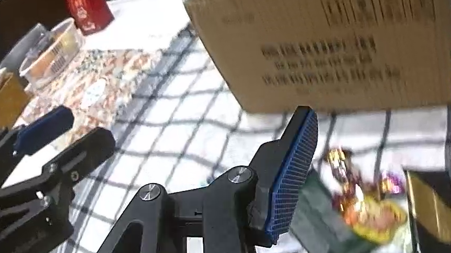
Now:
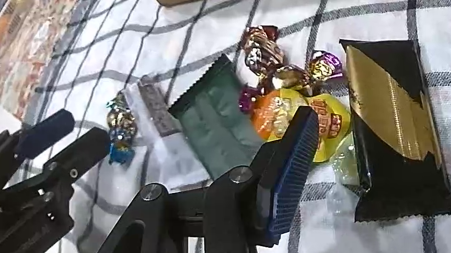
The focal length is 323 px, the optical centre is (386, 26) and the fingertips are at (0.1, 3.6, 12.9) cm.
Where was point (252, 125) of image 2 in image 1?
[342, 219]
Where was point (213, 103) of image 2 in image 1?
[306, 200]
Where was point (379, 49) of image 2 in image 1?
[428, 174]
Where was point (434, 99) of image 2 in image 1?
out of view
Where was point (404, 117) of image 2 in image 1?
[441, 216]
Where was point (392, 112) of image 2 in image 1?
[434, 212]
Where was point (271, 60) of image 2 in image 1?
[352, 176]
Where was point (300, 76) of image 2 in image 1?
[374, 190]
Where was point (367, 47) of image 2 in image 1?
[421, 174]
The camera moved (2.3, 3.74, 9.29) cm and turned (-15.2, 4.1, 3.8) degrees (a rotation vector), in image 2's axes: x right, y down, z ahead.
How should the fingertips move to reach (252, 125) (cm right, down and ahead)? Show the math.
Same point in image 1: (342, 219)
Lens distortion: too large to triangulate
Estimated depth ≈ 14.8 cm
Right of the camera ≈ -6.8 cm
Down from the camera ≈ 5.0 cm
Offset = (right, down, depth) - fingertips = (-6.8, 5.0, 14.8) - (0.1, 3.6, 12.9) = (-6.9, 1.4, 1.9) cm
If I closed now, would that point be between the fingertips? no
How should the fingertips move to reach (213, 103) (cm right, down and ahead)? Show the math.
Same point in image 1: (306, 200)
Lens distortion: too large to triangulate
Estimated depth ≈ 16.1 cm
Right of the camera ≈ -9.9 cm
Down from the camera ≈ 4.4 cm
Offset = (right, down, depth) - fingertips = (-9.9, 4.4, 16.1) - (0.1, 3.6, 12.9) = (-10.0, 0.8, 3.2) cm
If I closed now, would that point be between the fingertips? no
